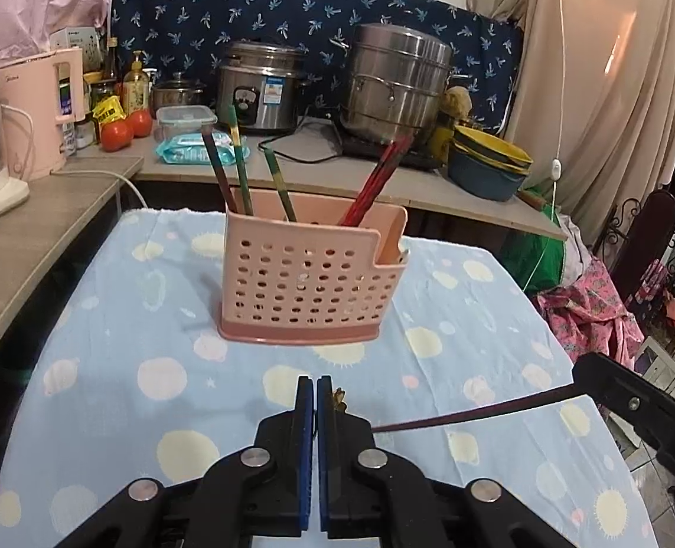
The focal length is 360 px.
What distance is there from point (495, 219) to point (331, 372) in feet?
2.092

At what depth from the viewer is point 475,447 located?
319mm

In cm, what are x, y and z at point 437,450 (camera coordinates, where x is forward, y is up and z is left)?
(30.9, -16.8, -9.9)

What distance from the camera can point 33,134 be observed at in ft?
1.486

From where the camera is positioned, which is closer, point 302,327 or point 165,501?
point 165,501

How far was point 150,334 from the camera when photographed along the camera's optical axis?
341 mm

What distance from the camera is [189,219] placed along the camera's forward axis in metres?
0.538

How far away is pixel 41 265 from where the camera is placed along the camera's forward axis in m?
0.329

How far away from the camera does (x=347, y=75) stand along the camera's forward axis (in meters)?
0.872

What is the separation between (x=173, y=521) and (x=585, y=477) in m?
0.442

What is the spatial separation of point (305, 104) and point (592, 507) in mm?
1328

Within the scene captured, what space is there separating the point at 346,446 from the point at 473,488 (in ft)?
0.117

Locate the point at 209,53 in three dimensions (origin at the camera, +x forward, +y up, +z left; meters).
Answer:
(1.017, 0.758, 0.421)

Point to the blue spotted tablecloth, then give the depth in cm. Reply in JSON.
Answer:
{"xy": [173, 381], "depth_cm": 30.6}

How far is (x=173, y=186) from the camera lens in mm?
729

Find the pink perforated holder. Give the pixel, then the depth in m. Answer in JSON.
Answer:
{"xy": [312, 286], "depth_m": 0.349}

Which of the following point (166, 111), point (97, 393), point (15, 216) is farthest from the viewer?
point (166, 111)

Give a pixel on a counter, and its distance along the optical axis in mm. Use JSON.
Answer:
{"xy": [315, 174], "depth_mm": 760}

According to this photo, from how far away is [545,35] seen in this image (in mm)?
901

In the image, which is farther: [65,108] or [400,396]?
[65,108]
